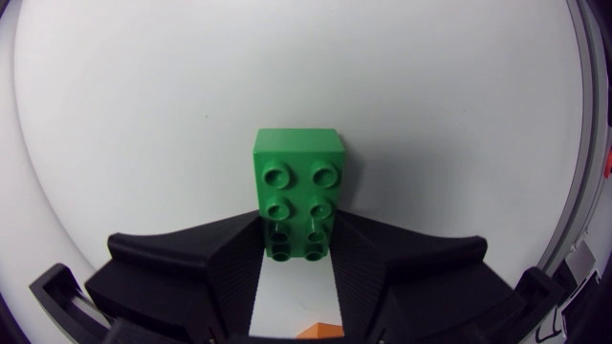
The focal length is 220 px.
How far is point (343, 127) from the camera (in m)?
0.093
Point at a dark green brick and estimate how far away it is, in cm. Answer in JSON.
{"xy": [298, 167], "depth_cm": 7.7}
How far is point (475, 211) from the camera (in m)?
0.101
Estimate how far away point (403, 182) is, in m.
0.099
